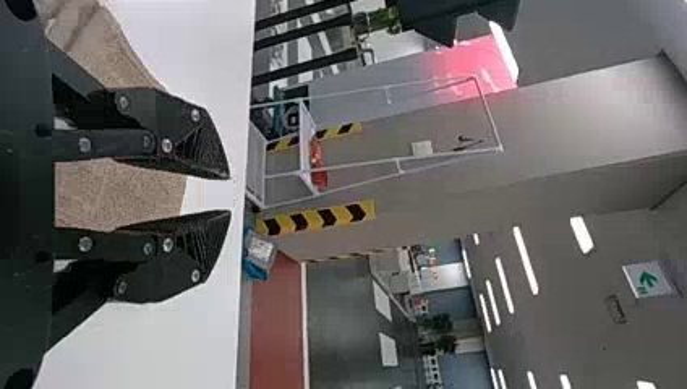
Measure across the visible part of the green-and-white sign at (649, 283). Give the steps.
True size: about 21.9 cm
Edges: (646, 264), (651, 296)
Size in pixels = sqrt((651 - 646)^2 + (296 - 264)^2) = 32 px
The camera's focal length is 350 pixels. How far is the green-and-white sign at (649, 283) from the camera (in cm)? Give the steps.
Distance from the camera = focal length * true size / size in pixels = 350 * 21.9 / 32 = 239.5 cm
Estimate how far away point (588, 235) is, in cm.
352.2
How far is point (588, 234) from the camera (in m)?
3.534
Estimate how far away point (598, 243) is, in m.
3.391
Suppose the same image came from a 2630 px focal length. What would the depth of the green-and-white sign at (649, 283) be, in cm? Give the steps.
Distance from the camera = focal length * true size / size in pixels = 2630 * 21.9 / 32 = 1799.9 cm
